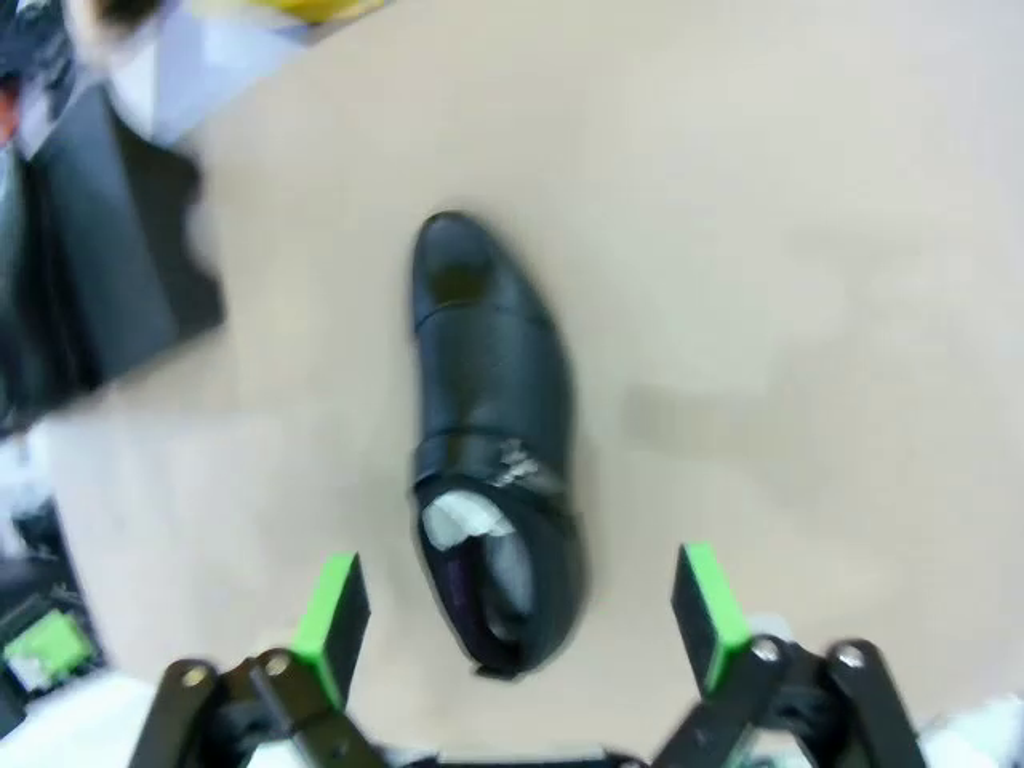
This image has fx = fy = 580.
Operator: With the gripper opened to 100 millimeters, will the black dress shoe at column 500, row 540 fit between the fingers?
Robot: Yes
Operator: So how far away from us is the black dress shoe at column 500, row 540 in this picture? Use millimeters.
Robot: About 299 millimeters
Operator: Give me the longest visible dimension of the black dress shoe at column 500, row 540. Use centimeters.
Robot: About 26.3 centimeters
